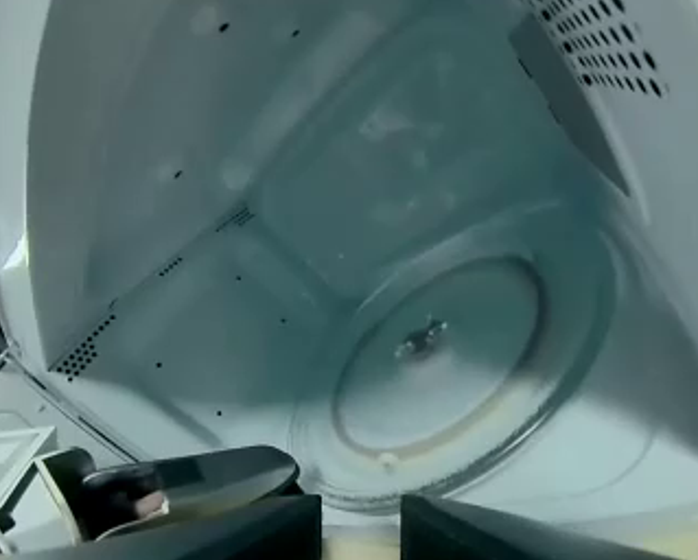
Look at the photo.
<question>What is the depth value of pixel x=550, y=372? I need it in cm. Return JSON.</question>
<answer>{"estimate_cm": 13.5}</answer>
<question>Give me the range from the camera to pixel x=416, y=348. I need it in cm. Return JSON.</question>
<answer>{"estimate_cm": 23.7}</answer>
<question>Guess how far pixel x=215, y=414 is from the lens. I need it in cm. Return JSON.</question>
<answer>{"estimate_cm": 23.6}</answer>
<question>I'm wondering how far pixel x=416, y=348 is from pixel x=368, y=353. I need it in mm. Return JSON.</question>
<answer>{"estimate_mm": 60}</answer>
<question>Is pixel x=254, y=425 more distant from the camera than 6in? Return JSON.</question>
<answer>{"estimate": true}</answer>
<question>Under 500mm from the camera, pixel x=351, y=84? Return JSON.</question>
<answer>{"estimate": true}</answer>
